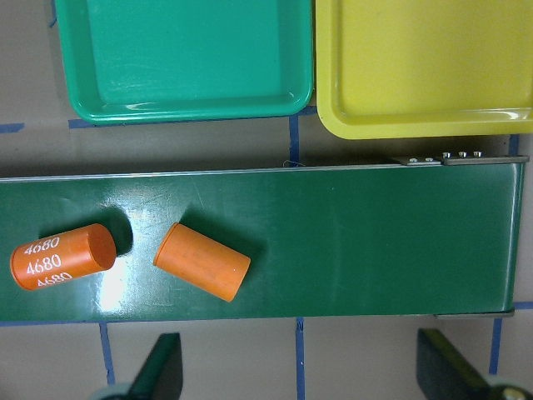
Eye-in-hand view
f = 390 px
Q: From this photo, how wide is the orange plastic cylinder at (58, 258)? Use centimeters.
A: About 4.4 cm, judging by the image.
Q: What depth does the camera see the orange plastic cylinder at (58, 258) at? Use centimeters.
A: The depth is 35.8 cm.
Q: What's the span of the orange plastic cylinder at (58, 258) along its longest direction? Use centimeters.
A: I make the orange plastic cylinder at (58, 258) about 9.8 cm.
